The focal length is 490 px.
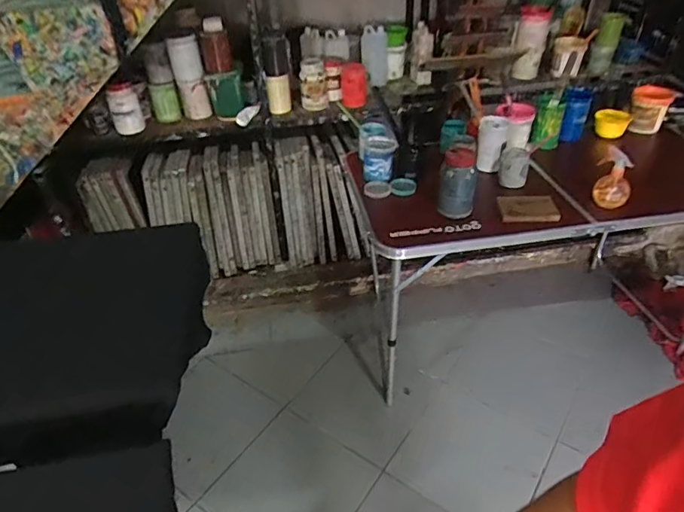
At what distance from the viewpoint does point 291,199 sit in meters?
1.862

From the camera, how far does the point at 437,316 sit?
197.2cm

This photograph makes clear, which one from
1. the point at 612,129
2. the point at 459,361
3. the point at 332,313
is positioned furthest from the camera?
the point at 332,313

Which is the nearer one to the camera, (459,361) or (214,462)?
(214,462)

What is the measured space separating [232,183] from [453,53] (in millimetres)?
891

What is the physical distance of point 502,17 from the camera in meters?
1.494

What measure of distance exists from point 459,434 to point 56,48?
1.677 metres

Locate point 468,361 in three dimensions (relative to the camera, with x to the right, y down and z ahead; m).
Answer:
(0.474, 0.393, 1.846)

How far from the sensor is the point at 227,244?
6.413ft

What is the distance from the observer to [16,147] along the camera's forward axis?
143.6 centimetres

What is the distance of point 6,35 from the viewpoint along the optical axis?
1.254m

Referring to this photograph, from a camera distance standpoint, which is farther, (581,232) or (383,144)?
(383,144)

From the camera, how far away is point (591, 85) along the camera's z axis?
1.848 metres

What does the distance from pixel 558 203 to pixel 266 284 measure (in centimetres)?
117.8

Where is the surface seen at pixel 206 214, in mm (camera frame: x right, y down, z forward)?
(-502, -154, 1826)

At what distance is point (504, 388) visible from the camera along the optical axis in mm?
1774

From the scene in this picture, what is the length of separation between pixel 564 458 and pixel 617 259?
40.43 inches

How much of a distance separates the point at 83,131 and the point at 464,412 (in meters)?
1.592

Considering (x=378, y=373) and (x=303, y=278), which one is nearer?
(x=378, y=373)

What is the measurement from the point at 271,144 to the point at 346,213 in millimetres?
390

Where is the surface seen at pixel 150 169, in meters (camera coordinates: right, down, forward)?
(-0.651, -0.295, 1.677)

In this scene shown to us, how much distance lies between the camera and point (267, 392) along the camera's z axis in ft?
5.643

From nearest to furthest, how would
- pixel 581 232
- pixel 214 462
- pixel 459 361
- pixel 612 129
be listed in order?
pixel 581 232 → pixel 214 462 → pixel 612 129 → pixel 459 361
